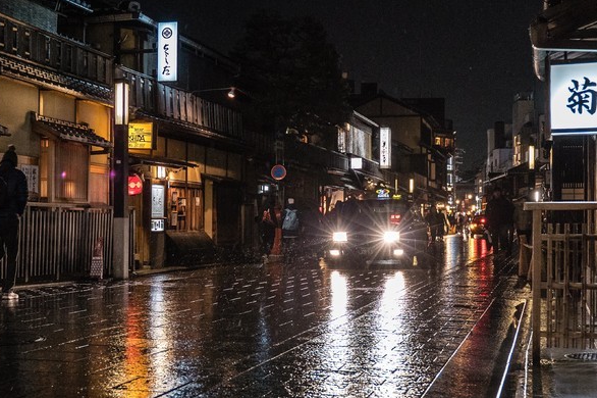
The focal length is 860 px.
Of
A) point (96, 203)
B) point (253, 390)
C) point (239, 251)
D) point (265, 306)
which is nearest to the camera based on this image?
point (253, 390)

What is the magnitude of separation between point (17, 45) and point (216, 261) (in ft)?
37.4

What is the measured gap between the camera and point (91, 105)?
24.5m

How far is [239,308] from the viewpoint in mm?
13352

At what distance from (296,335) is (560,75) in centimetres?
602

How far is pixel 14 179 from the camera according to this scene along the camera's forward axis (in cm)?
1422

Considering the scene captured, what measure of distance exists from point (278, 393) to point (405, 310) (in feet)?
22.4

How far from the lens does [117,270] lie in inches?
795

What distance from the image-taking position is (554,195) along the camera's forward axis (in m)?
23.2

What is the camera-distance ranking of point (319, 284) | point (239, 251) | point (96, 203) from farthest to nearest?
point (239, 251) > point (96, 203) > point (319, 284)

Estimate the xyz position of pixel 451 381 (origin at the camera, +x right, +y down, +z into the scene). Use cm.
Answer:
(133, 159, 764)

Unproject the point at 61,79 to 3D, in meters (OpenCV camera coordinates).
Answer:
(-6.00, -3.04, 21.49)

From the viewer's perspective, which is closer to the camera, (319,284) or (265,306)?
(265,306)

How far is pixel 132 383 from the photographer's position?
7.14 meters

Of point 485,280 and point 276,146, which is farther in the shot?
point 276,146

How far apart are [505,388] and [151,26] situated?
21772 millimetres

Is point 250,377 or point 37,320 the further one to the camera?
point 37,320

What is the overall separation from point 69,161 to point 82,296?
27.7 ft

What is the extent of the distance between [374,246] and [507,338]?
15600 mm

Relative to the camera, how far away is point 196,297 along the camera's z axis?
1531 centimetres

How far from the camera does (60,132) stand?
2144 centimetres

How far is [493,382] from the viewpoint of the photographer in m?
7.72

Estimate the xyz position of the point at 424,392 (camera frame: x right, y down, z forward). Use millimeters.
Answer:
(1012, 1564, 7077)
